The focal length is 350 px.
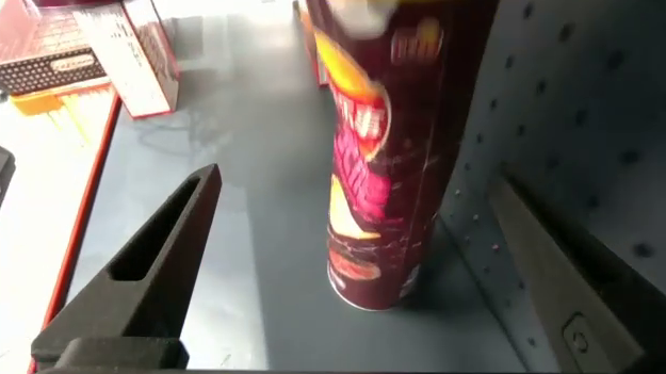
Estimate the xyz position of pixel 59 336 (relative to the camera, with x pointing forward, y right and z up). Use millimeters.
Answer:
(65, -52, -28)

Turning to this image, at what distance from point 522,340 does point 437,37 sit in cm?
19.9

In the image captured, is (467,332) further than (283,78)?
No

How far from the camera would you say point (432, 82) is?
10.8 cm

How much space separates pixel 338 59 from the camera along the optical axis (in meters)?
0.111

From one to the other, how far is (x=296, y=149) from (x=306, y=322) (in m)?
0.181

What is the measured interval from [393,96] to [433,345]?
0.193 m

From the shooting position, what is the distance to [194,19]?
568 millimetres

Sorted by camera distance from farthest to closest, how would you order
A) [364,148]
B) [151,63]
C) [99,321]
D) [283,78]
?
[283,78] → [151,63] → [364,148] → [99,321]

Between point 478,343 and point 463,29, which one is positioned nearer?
point 463,29

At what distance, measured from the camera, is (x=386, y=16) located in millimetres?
94

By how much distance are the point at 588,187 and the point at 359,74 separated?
0.359ft

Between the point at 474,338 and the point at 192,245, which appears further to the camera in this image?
the point at 474,338

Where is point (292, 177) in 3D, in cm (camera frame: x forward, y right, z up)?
(34.1, -4.0, 0.9)

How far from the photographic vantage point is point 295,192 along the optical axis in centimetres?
32.8

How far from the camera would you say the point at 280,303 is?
0.849 ft

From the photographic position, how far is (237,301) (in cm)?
26.0

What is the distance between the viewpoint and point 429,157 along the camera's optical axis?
13.1 cm

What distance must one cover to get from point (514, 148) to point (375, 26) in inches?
4.69

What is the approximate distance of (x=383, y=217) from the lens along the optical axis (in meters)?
0.155

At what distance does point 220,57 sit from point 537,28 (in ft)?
1.423

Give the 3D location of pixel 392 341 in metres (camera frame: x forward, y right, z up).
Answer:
(0.240, 0.041, -0.108)

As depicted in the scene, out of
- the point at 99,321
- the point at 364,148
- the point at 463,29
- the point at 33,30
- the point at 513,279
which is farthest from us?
the point at 33,30
